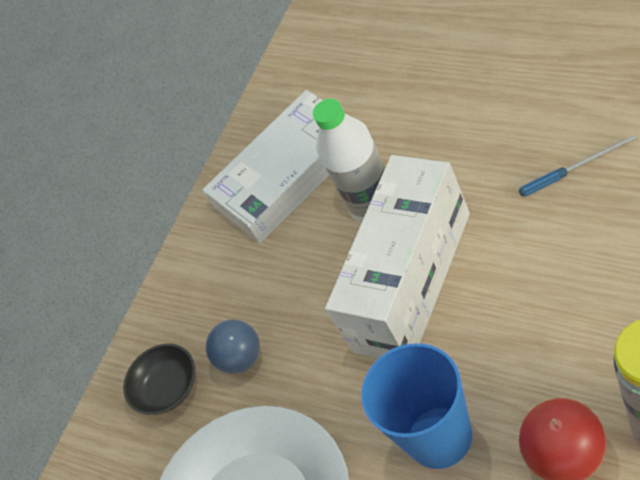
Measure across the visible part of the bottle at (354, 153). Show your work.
Real size ≈ 5.5 cm
Opposite edges: (326, 169), (373, 144)
Size in pixels = √((373 − 326)² + (169 − 144)²) = 53 px
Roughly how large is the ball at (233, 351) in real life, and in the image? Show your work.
Real size ≈ 5.5 cm
Opposite edges: (233, 319), (233, 373)
Size in pixels = 373 − 319 = 54 px
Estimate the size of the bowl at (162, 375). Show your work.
Real size ≈ 8.2 cm
Opposite edges: (131, 407), (187, 351)
Size in pixels = √((187 − 131)² + (407 − 351)²) = 79 px
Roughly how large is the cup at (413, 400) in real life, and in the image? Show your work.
Real size ≈ 11.9 cm
Opposite edges: (401, 346), (428, 467)
Size in pixels = √((428 − 401)² + (467 − 346)²) = 124 px
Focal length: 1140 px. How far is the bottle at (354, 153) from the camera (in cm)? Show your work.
Distance = focal length × real size ÷ size in pixels = 1140 × 5.5 ÷ 53 = 118.3 cm
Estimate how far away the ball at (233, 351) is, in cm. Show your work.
Distance = focal length × real size ÷ size in pixels = 1140 × 5.5 ÷ 54 = 116.1 cm
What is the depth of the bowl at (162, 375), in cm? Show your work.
Distance = focal length × real size ÷ size in pixels = 1140 × 8.2 ÷ 79 = 118.3 cm
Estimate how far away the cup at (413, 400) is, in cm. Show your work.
Distance = focal length × real size ÷ size in pixels = 1140 × 11.9 ÷ 124 = 109.4 cm
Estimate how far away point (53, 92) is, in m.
2.844
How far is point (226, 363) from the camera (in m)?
1.159
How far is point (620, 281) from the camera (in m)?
1.110
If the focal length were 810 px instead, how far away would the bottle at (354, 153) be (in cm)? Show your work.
Distance = focal length × real size ÷ size in pixels = 810 × 5.5 ÷ 53 = 84.1 cm
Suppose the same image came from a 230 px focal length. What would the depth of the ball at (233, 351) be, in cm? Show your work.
Distance = focal length × real size ÷ size in pixels = 230 × 5.5 ÷ 54 = 23.4 cm
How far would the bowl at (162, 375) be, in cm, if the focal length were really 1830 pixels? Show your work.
Distance = focal length × real size ÷ size in pixels = 1830 × 8.2 ÷ 79 = 189.9 cm
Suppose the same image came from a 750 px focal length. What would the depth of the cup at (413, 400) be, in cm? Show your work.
Distance = focal length × real size ÷ size in pixels = 750 × 11.9 ÷ 124 = 72.0 cm
